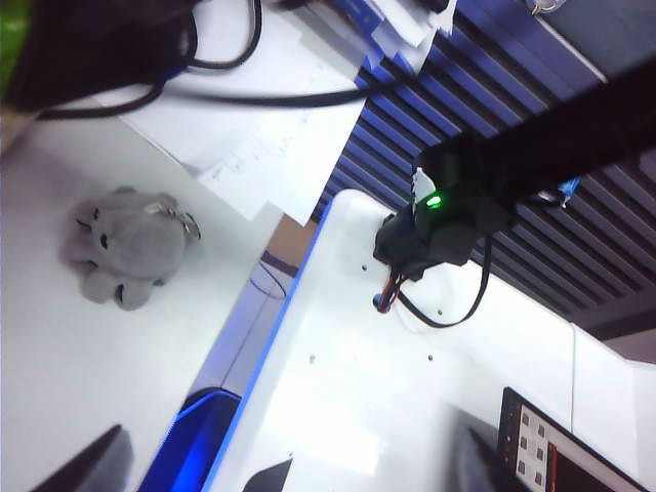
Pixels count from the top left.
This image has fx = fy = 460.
In camera coordinates, pixel 149,291 has a depth of 33.7 cm.
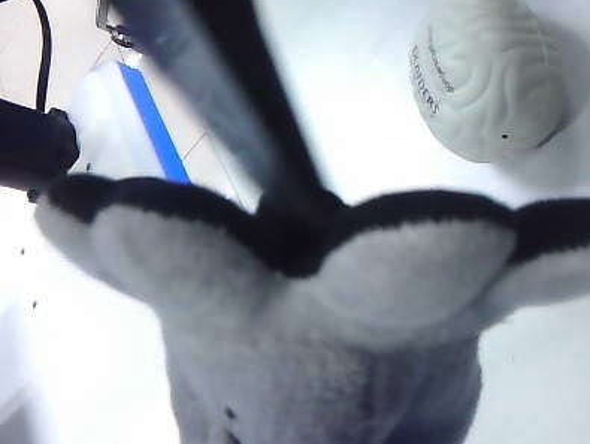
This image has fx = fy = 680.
In camera coordinates, pixel 292,396 has a depth of 8.6 cm.
